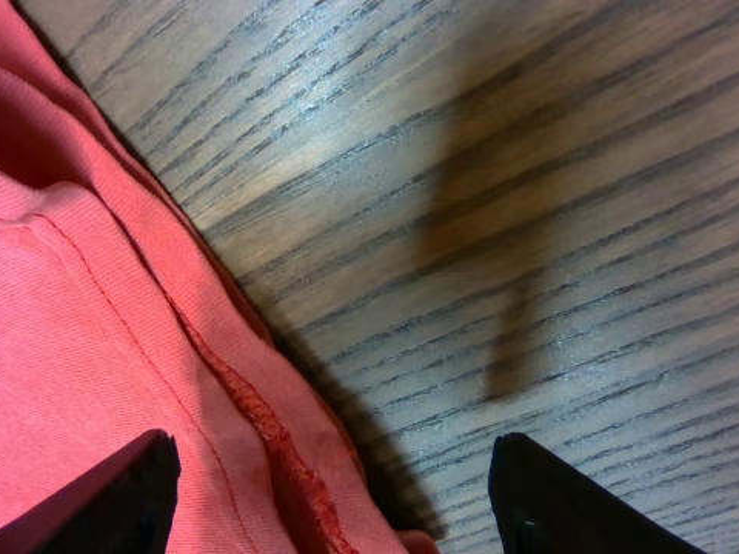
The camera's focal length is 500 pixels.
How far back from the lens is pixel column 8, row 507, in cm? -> About 13.3 centimeters from the camera.
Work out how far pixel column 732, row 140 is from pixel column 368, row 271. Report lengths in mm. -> I'd say 65 millimeters.
